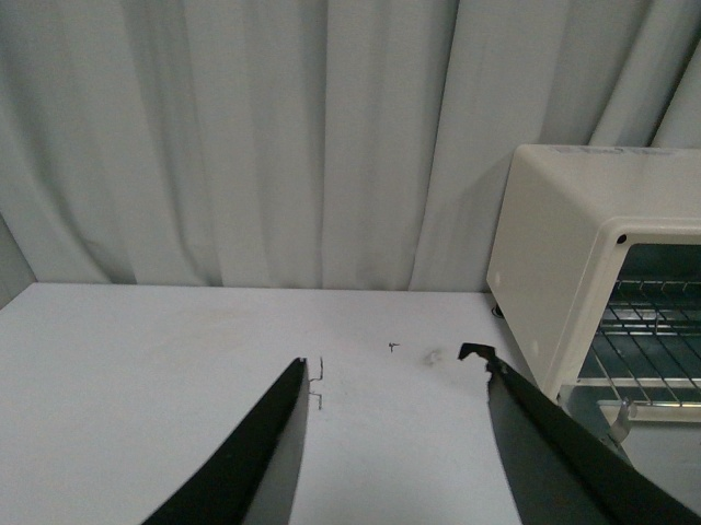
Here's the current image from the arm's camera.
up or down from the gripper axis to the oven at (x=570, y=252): down
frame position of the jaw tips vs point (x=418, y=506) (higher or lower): higher
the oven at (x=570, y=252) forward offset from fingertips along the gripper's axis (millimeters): 231
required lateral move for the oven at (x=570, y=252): right
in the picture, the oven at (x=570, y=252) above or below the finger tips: above
